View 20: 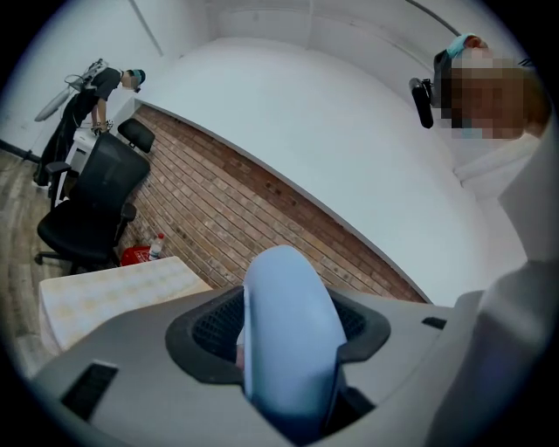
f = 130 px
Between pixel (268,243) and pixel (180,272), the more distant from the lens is pixel (268,243).
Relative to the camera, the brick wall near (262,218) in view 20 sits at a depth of 0.819 m.
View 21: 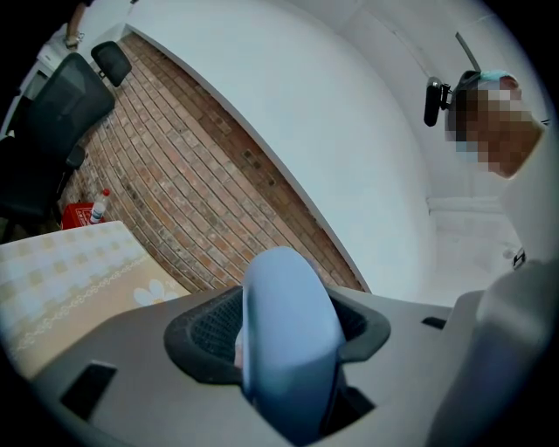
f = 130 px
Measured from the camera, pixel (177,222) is 0.579 m away.
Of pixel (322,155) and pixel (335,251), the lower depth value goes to pixel (322,155).
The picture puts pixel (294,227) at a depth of 0.785 m.
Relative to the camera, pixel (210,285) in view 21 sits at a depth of 0.656 m.
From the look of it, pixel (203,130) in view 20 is 0.783 m from the camera.
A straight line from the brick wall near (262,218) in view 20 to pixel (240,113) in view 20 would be 0.746 m long.
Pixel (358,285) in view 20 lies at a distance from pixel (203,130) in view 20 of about 1.571 m.
